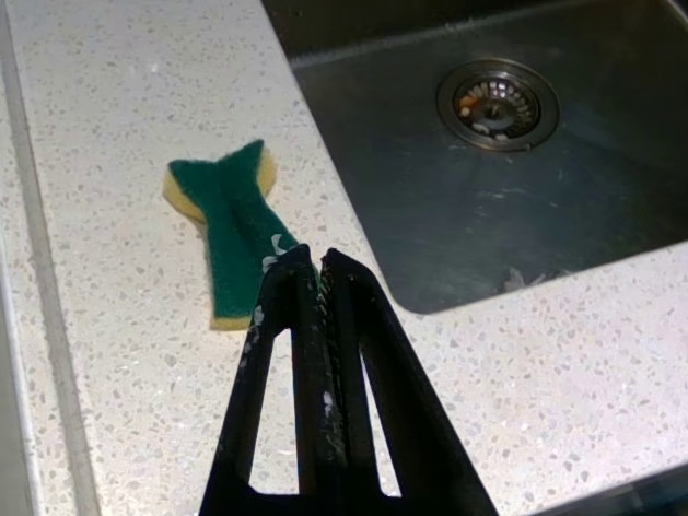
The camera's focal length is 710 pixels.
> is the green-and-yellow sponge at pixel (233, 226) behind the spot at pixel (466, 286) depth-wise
No.
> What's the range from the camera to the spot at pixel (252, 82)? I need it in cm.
40
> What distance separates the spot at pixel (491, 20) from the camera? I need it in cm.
78
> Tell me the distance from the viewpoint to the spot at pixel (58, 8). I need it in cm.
42
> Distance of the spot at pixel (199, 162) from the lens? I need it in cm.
36
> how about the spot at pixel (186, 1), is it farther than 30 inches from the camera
No.
